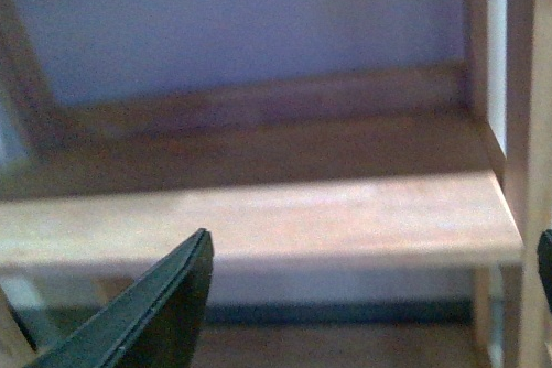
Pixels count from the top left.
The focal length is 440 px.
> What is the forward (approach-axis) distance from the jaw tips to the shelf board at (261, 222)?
0.240 meters
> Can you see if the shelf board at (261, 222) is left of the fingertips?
Yes
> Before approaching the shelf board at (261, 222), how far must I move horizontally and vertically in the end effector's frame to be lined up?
0.079 meters left / 0.192 meters down
